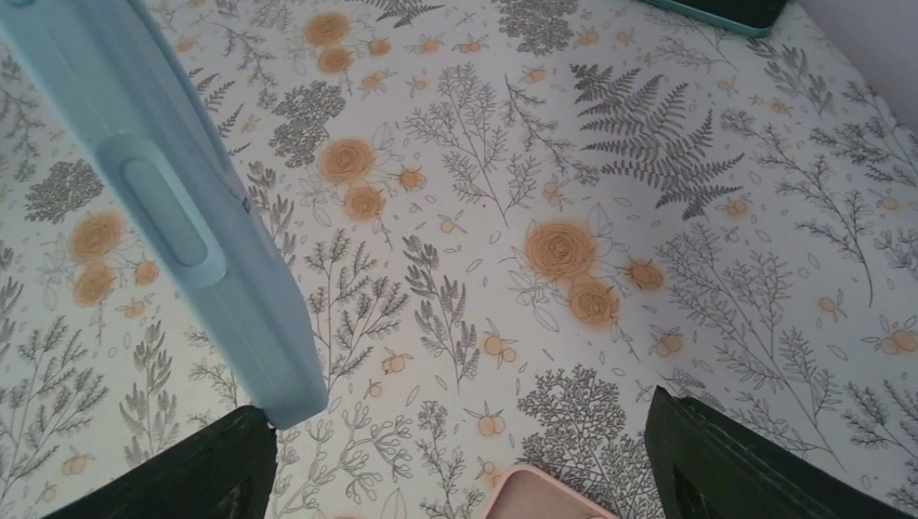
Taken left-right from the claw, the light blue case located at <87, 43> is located 5.6cm left.
